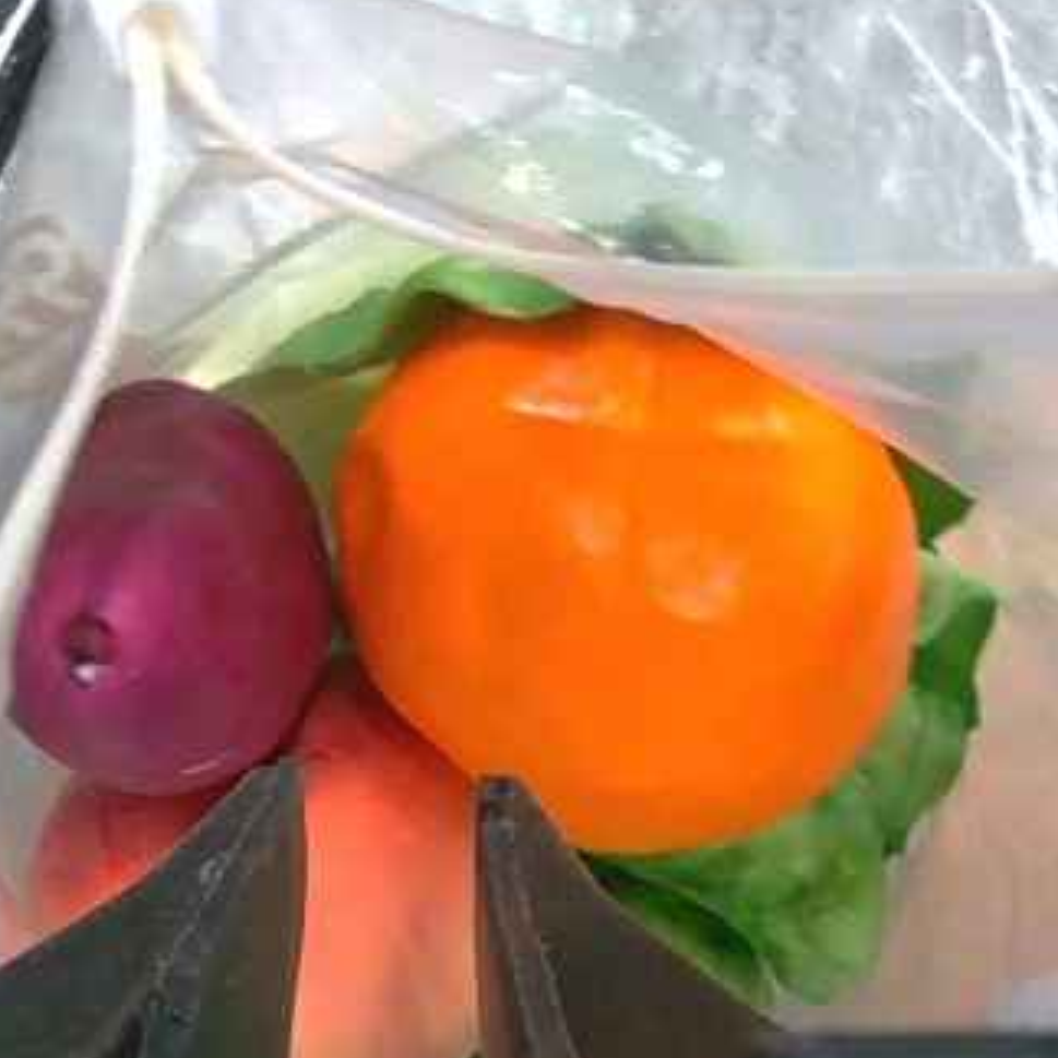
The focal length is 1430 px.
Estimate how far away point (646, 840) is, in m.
0.193
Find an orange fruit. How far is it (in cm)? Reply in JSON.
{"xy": [627, 538], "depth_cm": 17.5}
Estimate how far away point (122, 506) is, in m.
0.172
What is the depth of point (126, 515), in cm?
17.1
